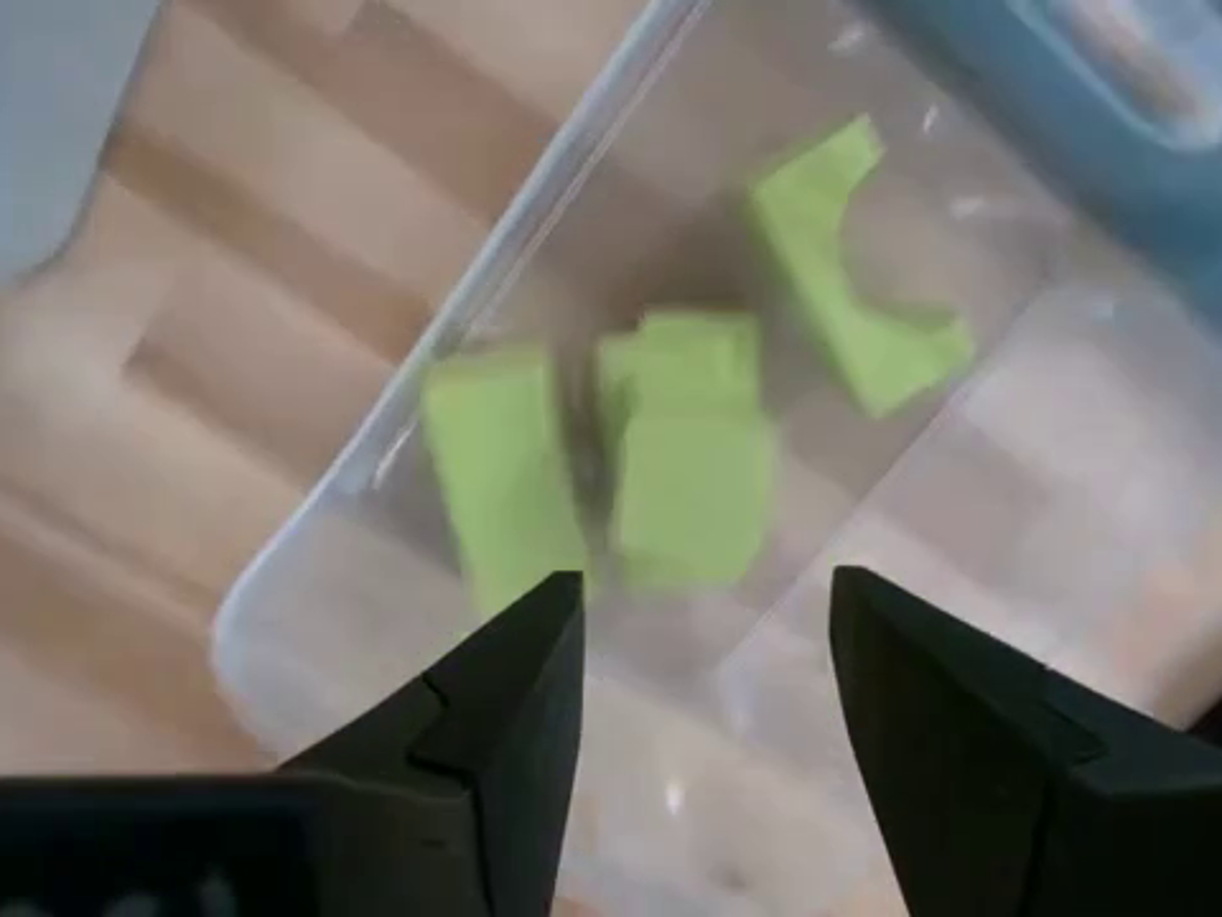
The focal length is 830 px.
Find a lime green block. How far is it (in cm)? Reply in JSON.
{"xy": [490, 416], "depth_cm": 18.8}
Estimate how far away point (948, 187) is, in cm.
21.5
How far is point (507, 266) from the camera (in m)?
0.212
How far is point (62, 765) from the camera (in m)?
0.246
